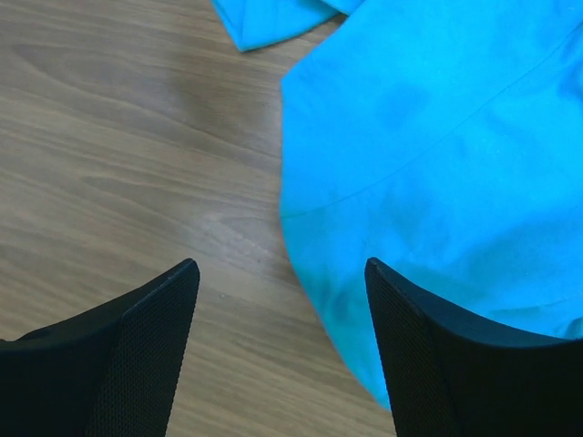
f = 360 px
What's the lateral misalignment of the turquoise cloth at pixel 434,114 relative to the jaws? About 0.077m right.
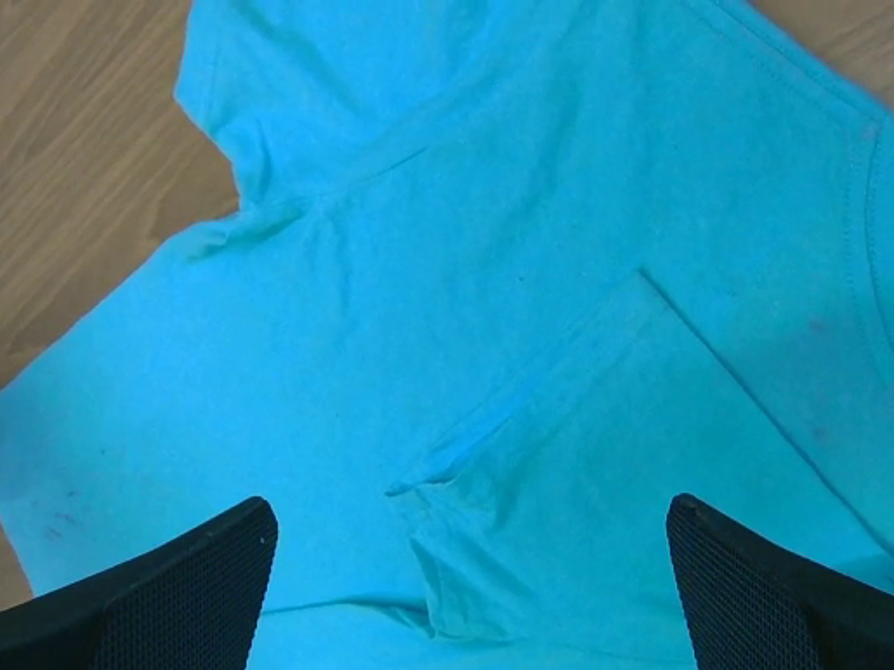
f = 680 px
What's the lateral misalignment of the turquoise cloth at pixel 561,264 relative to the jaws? About 0.035m right.
